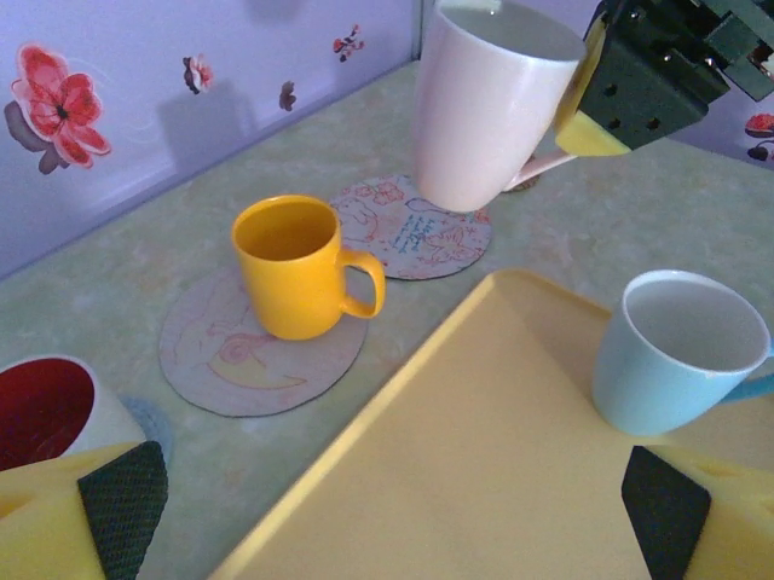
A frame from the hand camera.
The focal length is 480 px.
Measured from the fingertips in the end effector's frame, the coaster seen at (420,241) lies 2.6 cm to the right, 12.4 cm down and 38.7 cm forward.
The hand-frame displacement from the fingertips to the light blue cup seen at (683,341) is 20.3 cm to the right, 12.0 cm down and 20.6 cm forward.
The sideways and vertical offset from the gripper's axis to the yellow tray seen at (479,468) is 6.0 cm to the right and 19.6 cm down.
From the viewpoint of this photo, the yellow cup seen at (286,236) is 40.0 cm away.
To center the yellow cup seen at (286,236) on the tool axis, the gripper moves 9.2 cm to the left and 8.3 cm down.
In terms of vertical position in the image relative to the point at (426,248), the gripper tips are further down.
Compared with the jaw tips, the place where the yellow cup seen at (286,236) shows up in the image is higher.
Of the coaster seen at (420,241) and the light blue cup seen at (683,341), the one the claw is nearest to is the light blue cup.
